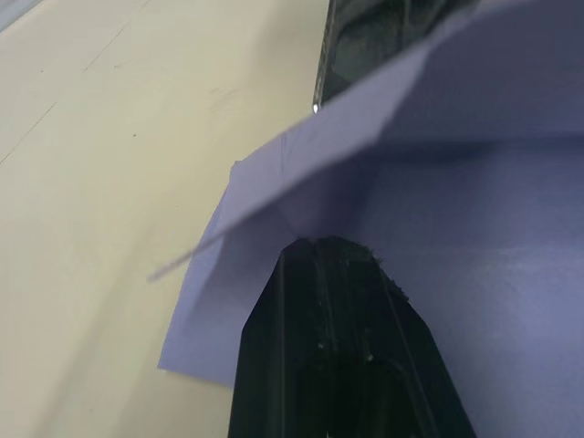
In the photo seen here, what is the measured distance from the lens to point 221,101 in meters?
0.157

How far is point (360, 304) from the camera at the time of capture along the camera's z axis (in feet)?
0.208

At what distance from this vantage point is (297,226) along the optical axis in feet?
0.299

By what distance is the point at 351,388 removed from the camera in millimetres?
58

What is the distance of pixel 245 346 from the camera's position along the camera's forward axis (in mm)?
64

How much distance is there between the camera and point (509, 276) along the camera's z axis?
8.6 centimetres

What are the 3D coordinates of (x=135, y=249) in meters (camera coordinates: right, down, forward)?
(-0.054, 0.011, 0.122)

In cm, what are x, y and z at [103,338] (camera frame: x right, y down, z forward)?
(-5.6, 3.6, 10.6)

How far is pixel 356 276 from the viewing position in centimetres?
6.8

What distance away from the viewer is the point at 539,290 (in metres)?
0.082

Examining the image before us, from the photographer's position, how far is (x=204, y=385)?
86 millimetres
